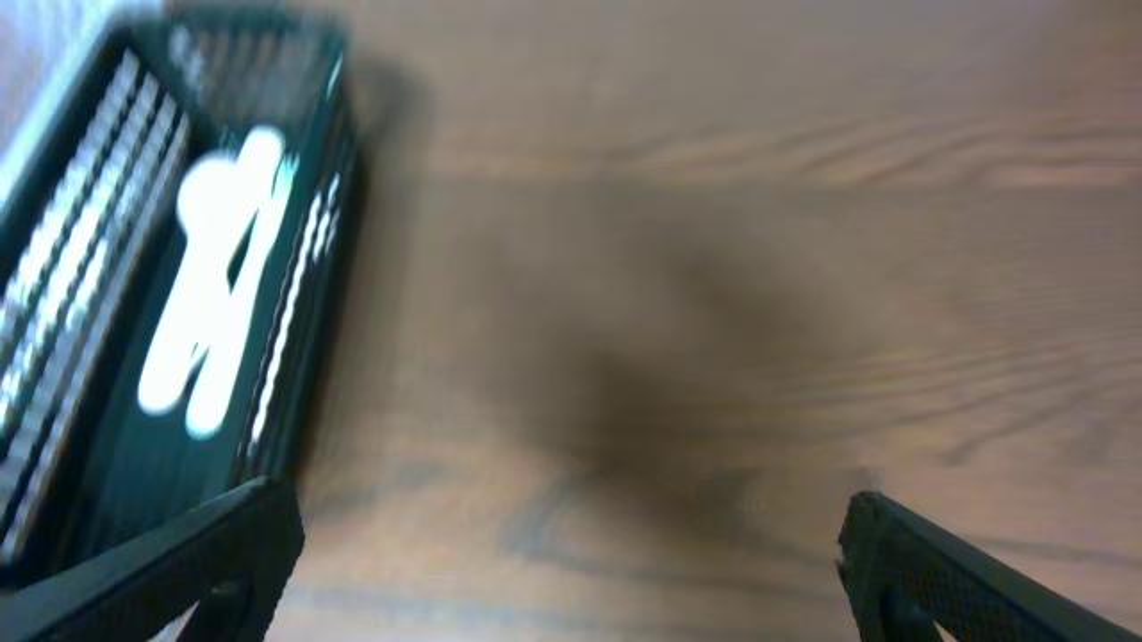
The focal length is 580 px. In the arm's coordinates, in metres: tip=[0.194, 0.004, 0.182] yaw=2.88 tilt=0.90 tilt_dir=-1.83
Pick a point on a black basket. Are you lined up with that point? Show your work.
Black basket: pixel (204, 74)
Spot straight below the gripper: (568, 582)
Error right in the image ~ -0.211 m
Error up in the image ~ 0.260 m
Image right, in the arm's axes = (cos(yaw), sin(yaw)) = (cos(2.88), sin(2.88)) = (-0.966, 0.259)
Image up, in the arm's axes = (-sin(yaw), cos(yaw)) = (-0.259, -0.966)
Move = error right * image right + error up * image up = -0.211 * (-0.966, 0.259) + 0.260 * (-0.259, -0.966) = (0.136, -0.306) m
Target = tip + move = (0.194, 0.004) + (0.136, -0.306) = (0.330, -0.302) m
Distance to move = sqrt(0.136**2 + (-0.306)**2) = 0.335 m
Lined up (within 0.02 m)? 0.335 >= 0.02, so no
